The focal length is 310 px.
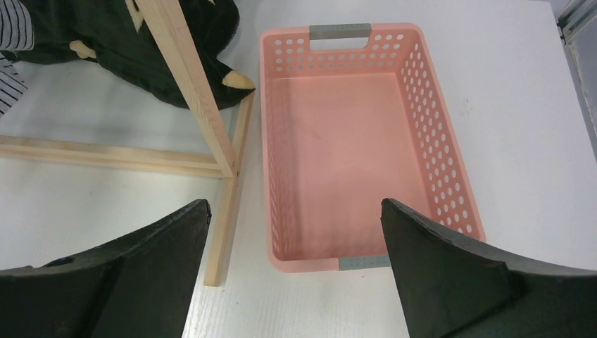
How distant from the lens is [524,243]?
0.371m

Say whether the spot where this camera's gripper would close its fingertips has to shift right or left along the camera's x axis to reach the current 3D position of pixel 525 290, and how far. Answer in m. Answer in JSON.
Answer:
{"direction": "right", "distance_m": 0.043}

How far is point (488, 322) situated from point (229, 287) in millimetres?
318

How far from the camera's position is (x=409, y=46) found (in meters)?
0.412

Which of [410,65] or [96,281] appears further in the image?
[410,65]

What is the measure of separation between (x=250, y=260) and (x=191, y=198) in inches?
4.28

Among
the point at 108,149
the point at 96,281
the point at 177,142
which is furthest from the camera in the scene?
the point at 177,142

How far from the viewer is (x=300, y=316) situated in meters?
0.335

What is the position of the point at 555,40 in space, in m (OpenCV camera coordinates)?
(0.427, -0.213, 0.498)

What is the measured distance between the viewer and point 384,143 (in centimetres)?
41.6

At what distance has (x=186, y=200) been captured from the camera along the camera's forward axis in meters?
0.383

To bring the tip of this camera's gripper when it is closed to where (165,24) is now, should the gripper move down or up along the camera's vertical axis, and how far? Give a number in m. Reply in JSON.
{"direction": "up", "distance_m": 0.097}

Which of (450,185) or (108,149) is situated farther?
(108,149)

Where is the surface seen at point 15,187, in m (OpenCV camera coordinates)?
(-0.357, 0.022, 0.383)

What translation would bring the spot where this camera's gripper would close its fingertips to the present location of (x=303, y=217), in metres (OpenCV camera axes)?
(0.010, 0.042, 0.226)

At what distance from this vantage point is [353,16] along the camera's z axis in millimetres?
510

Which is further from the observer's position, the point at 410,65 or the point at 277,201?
the point at 410,65

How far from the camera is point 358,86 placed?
1.480ft

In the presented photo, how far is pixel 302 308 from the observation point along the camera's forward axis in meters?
0.338

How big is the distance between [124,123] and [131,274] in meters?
0.406

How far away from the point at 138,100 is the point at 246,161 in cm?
18.8

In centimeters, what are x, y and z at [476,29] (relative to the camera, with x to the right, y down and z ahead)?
(30.1, -23.4, 50.4)

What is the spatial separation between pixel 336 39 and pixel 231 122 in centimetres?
18.3

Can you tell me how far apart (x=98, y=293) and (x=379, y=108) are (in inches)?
16.56

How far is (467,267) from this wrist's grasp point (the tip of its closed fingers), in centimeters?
8.7

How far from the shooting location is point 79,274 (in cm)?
6.2

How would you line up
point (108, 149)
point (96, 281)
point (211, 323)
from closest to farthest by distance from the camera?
point (96, 281)
point (211, 323)
point (108, 149)
